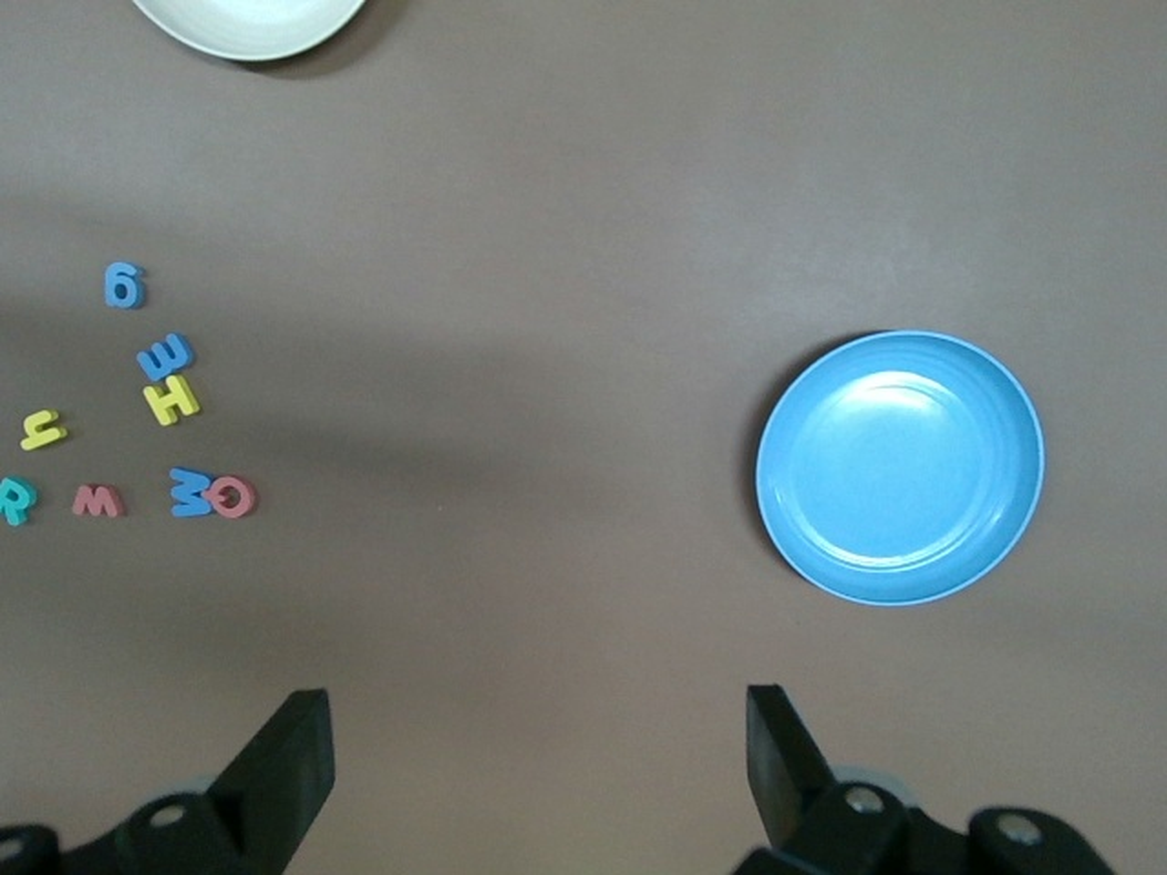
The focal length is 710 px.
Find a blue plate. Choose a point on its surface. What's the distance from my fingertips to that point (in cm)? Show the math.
Where the fingertips would meet: pixel (541, 697), depth ~ 16.4 cm
Blue plate: pixel (901, 454), depth ~ 50.6 cm
Ahead = object depth - fingertip depth = 50.6 - 16.4 = 34.2 cm
Right of the fingertips ~ 23.7 cm
Down from the fingertips ~ -4.9 cm
Total distance = sqrt(ahead**2 + right**2 + down**2) = sqrt(34.2**2 + 23.7**2 + (-4.9)**2) = 41.9 cm
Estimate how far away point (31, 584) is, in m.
0.57
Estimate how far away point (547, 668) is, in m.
0.56
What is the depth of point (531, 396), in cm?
51.8
